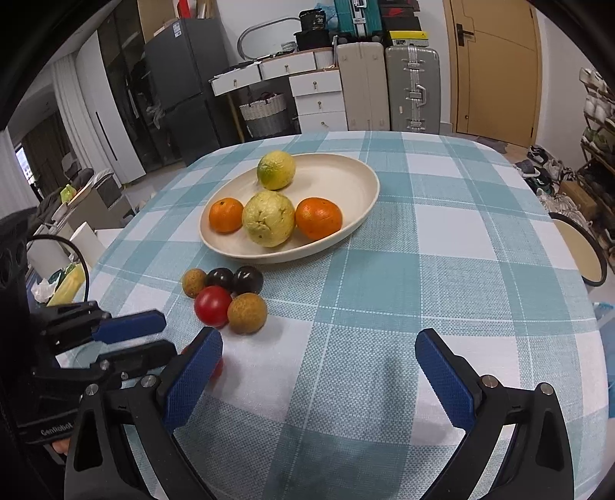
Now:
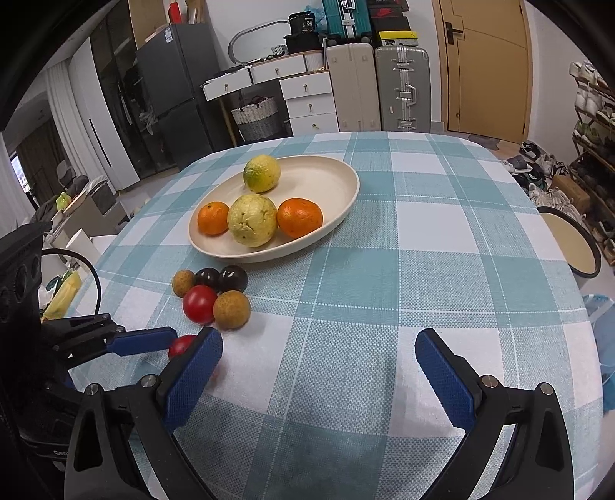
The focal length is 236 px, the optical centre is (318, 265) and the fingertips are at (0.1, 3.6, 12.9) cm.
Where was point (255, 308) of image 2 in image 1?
[271, 311]
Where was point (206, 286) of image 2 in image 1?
[220, 287]
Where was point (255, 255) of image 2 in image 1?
[272, 256]
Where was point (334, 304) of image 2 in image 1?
[355, 310]
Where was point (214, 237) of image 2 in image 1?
[226, 235]
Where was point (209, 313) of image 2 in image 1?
[223, 316]
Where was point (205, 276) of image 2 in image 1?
[218, 277]
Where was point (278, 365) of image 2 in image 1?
[297, 372]
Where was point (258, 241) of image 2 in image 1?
[274, 241]
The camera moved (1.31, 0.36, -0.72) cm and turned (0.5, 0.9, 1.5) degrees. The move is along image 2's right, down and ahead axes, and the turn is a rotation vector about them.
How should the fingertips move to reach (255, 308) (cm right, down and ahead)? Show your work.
Match in image 1: (271, 311)
Lens distortion: too large to triangulate
Depth by eye ≈ 18.4 cm
Right of the camera ≈ -5.2 cm
Down from the camera ≈ 3.5 cm
From the fingertips = (right, down, depth) - fingertips = (-5.2, 3.5, 18.4) - (0.1, 3.6, 12.9) = (-5.3, -0.1, 5.5) cm
Between the fingers? no
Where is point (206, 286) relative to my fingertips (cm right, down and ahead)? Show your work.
Match in image 1: (220, 287)
Lens distortion: too large to triangulate
Depth by eye ≈ 17.6 cm
Right of the camera ≈ -9.1 cm
Down from the camera ≈ 1.7 cm
From the fingertips = (right, down, depth) - fingertips = (-9.1, 1.7, 17.6) - (0.1, 3.6, 12.9) = (-9.2, -1.9, 4.7) cm
Between the fingers? no
